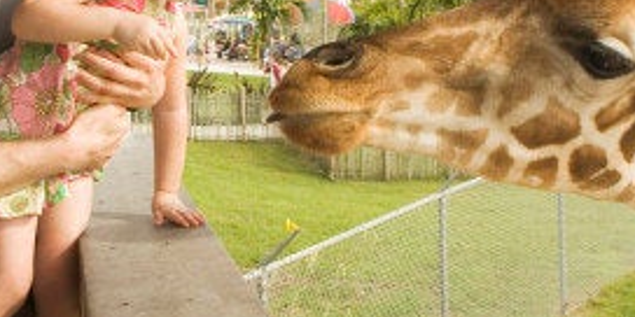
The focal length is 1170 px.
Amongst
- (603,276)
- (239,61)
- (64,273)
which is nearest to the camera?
(64,273)

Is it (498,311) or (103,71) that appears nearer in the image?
(103,71)

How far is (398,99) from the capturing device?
1.88 m

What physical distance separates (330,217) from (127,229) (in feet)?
41.8

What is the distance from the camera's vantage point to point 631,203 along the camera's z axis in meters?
2.02

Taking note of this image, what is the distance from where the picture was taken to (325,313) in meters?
7.59

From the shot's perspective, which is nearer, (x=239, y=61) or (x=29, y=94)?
(x=29, y=94)

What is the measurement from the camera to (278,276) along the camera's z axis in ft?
22.6

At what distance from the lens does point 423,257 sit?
8.13m

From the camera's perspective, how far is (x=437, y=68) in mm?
1903

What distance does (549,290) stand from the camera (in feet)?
32.9

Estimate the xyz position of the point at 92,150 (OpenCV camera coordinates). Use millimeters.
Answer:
(-351, -14, 1849)

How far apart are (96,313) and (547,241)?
8519 mm

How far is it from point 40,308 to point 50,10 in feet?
1.92

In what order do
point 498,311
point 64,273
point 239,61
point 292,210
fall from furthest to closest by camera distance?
1. point 239,61
2. point 292,210
3. point 498,311
4. point 64,273

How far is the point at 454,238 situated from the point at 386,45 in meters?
7.30

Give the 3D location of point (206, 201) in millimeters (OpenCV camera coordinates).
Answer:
(-1436, 555, 15359)

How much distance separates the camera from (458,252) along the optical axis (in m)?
9.13

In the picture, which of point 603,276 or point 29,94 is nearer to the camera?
point 29,94

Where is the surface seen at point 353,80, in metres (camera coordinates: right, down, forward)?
(0.06, -0.12, 1.82)

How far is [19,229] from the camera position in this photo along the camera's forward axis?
76.0 inches

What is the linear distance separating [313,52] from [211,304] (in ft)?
1.39

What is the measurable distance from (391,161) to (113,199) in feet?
50.6
